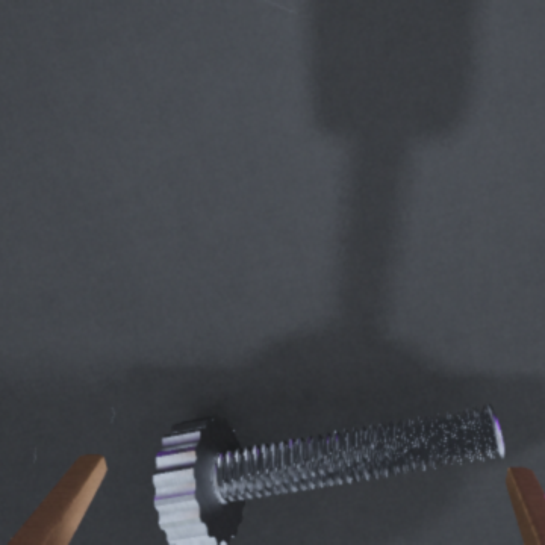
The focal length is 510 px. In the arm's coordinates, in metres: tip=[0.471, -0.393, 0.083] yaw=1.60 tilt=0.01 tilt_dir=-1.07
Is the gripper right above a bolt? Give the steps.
Bolt: pixel (226, 477)
Spot straight below the gripper: (318, 365)
Offset right in the image ≈ -0.027 m
Offset up in the image ≈ -0.024 m
Image right, in the arm's axes = (cos(yaw), sin(yaw)) = (cos(1.60), sin(1.60)) = (-0.029, 1.000)
Image up, in the arm's axes = (-sin(yaw), cos(yaw)) = (-1.000, -0.029)
Move = offset right × image right + offset up × image up = -0.027 × (-0.029, 1.000) + (-0.024) × (-1.000, -0.029) = (0.025, -0.026) m
New position = tip + move = (0.471, -0.393) + (0.025, -0.026) = (0.496, -0.419) m
Length of the move = √(0.025² + (-0.026)²) = 0.036 m
Lined up (within 0.02 m)? 0.036 ≥ 0.02, so no
